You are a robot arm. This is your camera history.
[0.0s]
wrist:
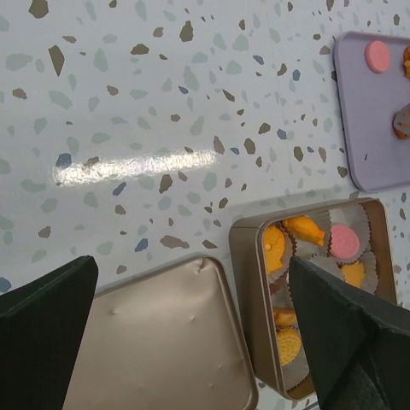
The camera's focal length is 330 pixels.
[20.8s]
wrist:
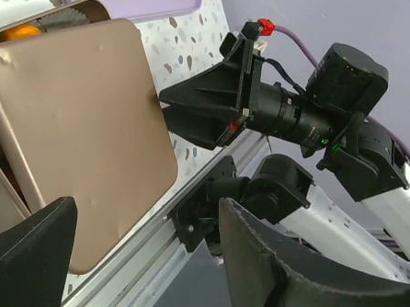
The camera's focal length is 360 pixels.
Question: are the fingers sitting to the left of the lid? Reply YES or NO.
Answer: NO

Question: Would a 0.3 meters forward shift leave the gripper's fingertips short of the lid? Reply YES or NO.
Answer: NO

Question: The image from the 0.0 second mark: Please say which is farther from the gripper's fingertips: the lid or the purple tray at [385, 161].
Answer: the purple tray

